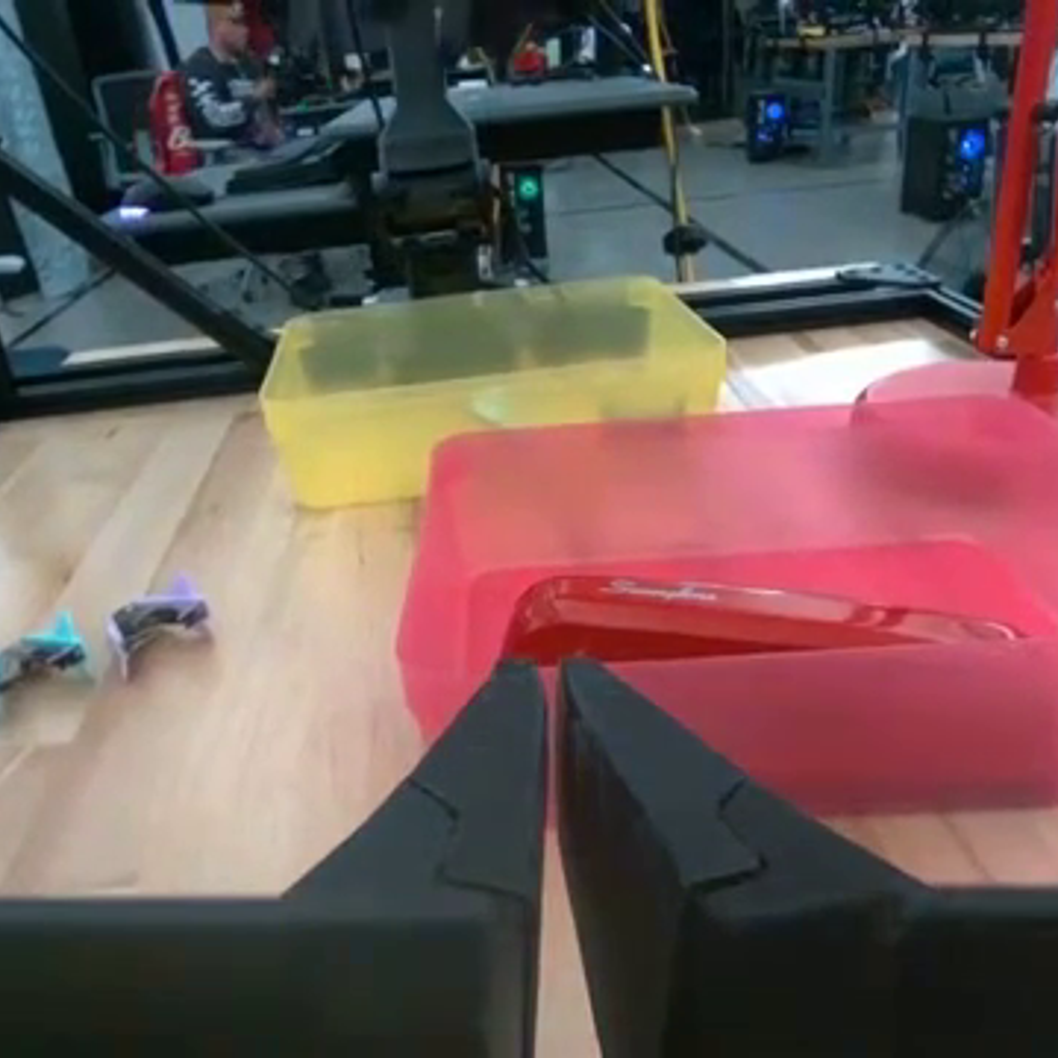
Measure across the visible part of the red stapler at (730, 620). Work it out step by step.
Real size ≈ 15.4 cm
Edges: (512, 620), (974, 620)
Size in the image = 974 - 512 = 462 px
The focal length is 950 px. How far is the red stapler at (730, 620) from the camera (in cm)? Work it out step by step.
Distance = focal length × real size / size in the image = 950 × 15.4 / 462 = 31.7 cm
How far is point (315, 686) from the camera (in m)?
0.391
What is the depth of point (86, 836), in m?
0.327
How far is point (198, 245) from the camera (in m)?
1.203
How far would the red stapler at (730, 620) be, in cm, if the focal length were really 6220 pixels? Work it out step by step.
Distance = focal length × real size / size in the image = 6220 × 15.4 / 462 = 207.3 cm
